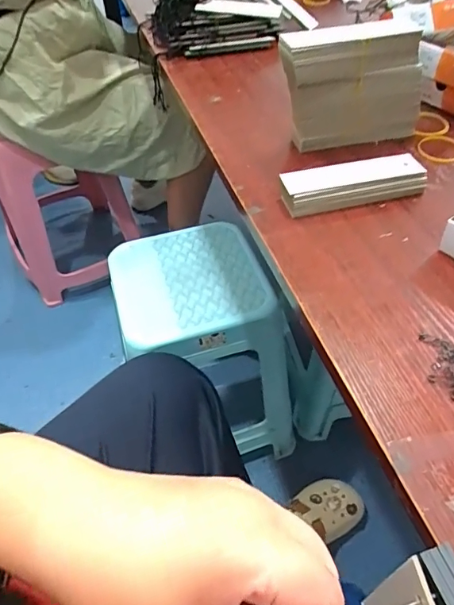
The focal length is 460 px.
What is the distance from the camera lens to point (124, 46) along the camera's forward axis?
106.2 centimetres

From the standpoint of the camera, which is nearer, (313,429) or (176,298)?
(176,298)

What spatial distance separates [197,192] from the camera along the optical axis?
159.0 cm

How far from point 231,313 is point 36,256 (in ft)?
2.681

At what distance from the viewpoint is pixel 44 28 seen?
87.0cm

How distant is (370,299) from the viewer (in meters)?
0.332

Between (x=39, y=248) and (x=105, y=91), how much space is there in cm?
49.8

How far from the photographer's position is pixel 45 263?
4.202 ft

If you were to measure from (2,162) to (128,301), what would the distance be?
51.1 cm

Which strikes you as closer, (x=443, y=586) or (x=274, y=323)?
(x=443, y=586)

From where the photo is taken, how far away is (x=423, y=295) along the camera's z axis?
335mm

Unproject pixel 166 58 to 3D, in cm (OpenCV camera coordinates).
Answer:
(-8.8, -35.3, 66.0)

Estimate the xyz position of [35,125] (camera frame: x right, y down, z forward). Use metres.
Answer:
(-0.394, -0.363, 0.939)

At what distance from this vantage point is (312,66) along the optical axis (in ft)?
1.329

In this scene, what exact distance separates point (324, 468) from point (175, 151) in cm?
78.5

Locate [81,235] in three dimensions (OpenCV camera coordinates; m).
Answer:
(-0.511, -0.235, 1.603)

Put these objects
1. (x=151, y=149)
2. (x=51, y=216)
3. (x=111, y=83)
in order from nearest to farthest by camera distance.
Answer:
(x=111, y=83), (x=151, y=149), (x=51, y=216)

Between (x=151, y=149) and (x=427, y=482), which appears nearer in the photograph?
(x=427, y=482)

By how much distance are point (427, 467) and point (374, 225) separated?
0.209m

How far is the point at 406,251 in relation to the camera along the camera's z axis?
0.369 m

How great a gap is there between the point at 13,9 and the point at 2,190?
457mm

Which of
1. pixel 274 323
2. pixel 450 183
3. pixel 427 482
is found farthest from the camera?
pixel 274 323

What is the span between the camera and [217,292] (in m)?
0.722
